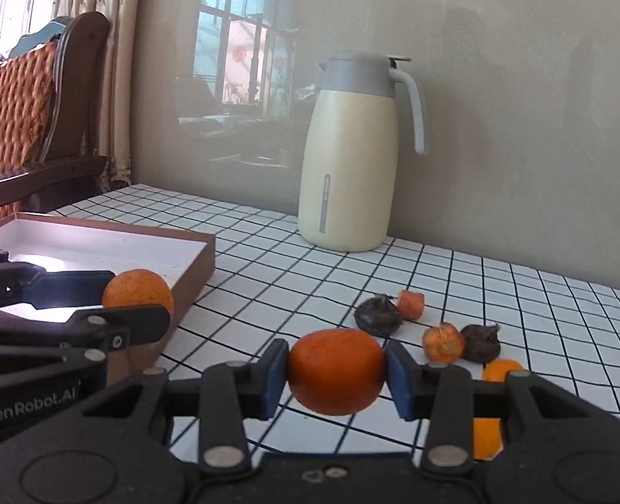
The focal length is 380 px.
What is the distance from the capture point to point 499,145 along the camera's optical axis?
51.6cm

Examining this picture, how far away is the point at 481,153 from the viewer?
20.97 inches

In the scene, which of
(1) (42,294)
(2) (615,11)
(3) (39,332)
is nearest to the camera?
(3) (39,332)

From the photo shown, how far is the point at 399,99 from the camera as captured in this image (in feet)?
1.730

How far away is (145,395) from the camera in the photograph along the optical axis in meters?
0.077

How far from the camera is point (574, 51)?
41.6 centimetres

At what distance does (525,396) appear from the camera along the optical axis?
7.2 cm

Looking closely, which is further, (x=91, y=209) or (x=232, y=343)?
(x=91, y=209)

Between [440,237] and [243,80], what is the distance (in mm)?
455

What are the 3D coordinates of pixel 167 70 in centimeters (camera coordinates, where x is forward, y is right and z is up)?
(71.5, -31.3, 38.9)

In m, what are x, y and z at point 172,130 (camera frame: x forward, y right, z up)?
(0.753, -0.299, 0.259)

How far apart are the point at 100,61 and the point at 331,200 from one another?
0.660 m

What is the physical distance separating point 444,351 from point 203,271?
255 mm

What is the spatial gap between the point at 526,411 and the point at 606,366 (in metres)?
0.359

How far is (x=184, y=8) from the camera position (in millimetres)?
654

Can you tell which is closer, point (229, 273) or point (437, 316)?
point (437, 316)

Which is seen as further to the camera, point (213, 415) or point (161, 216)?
point (161, 216)

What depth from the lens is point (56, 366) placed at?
0.088 m

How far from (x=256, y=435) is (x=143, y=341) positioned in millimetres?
112

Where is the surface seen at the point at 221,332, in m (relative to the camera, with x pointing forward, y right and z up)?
(0.334, -0.081, -0.073)

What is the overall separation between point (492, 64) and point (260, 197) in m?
0.472

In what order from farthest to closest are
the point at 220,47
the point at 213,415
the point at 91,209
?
the point at 220,47 > the point at 91,209 > the point at 213,415

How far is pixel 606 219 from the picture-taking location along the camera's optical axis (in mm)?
470
